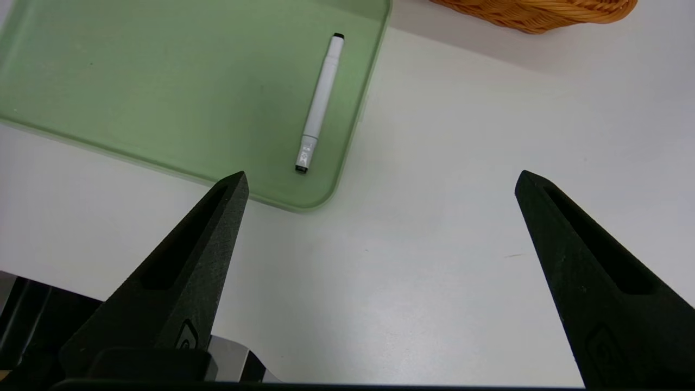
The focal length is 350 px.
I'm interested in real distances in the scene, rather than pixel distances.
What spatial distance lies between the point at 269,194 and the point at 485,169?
231mm

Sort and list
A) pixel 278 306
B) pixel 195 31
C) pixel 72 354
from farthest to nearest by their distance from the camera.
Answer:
pixel 195 31
pixel 278 306
pixel 72 354

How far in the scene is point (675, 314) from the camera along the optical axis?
0.068m

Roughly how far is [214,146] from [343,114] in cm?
13.9

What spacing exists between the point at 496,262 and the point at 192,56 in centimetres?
39.0

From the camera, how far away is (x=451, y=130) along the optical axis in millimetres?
381

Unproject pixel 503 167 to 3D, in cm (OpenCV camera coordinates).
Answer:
(16.4, -3.3, 37.8)

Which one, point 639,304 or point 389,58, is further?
point 389,58

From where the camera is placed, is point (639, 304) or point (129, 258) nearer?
point (639, 304)

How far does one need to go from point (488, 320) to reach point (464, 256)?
0.069 m

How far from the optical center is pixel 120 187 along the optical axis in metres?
0.362

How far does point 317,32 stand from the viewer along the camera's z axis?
0.386 metres

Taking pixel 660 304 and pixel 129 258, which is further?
pixel 129 258

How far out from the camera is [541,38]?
0.398 m

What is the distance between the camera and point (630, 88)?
0.395 metres

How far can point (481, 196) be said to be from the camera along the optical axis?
374mm

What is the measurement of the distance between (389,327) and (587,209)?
0.812 ft

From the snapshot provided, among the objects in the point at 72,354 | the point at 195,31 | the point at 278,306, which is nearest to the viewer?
the point at 72,354

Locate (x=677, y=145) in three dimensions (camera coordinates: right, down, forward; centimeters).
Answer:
(36.4, -5.8, 38.9)

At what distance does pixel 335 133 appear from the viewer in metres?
0.374

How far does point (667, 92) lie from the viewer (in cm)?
39.6

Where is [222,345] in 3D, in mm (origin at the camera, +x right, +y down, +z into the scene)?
(-127, 148, 350)

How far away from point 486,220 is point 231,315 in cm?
27.9
